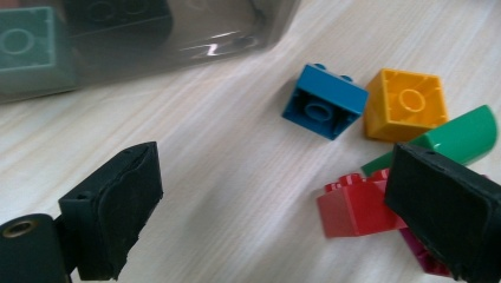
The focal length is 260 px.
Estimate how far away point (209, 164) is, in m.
0.13
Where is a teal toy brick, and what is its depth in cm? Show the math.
Location: (326, 105)
Edges: (296, 87), (359, 117)
Span in the image = √((359 - 296)² + (117 - 87)²) = 70 px
True span ≈ 3.1 cm
Distance = focal length · true span / span in the image = 260 · 3.1 / 70 = 11.5 cm
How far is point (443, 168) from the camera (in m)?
0.07
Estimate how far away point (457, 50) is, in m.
0.17
